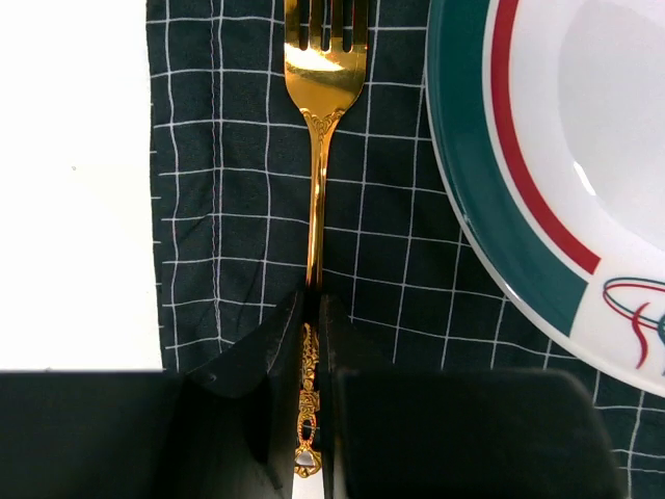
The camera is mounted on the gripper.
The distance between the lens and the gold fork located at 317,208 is 13.7cm.
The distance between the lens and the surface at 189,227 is 14.5cm.
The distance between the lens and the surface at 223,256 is 14.6cm.
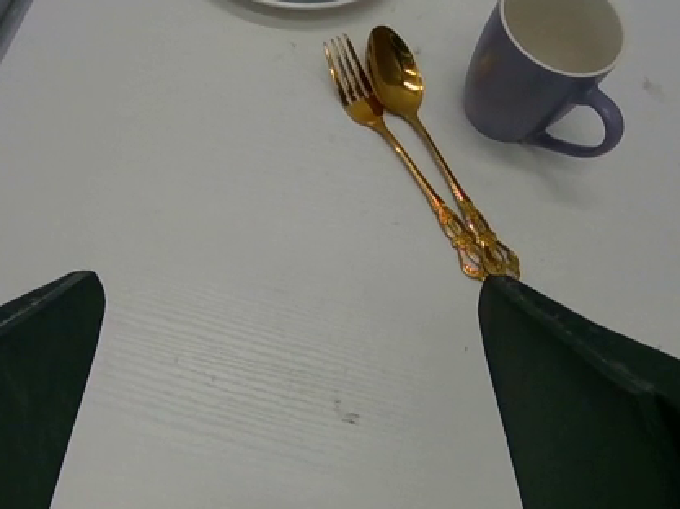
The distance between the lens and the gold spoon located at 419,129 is 45.3cm.
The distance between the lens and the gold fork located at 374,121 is 45.0cm.
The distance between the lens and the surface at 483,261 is 42.9cm.
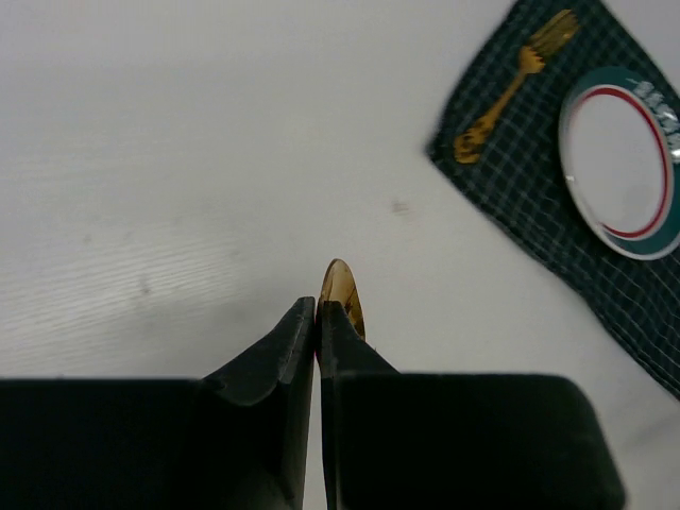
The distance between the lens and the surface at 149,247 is 25.4cm.
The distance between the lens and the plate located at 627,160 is 43.5cm.
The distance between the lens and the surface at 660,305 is 43.1cm.
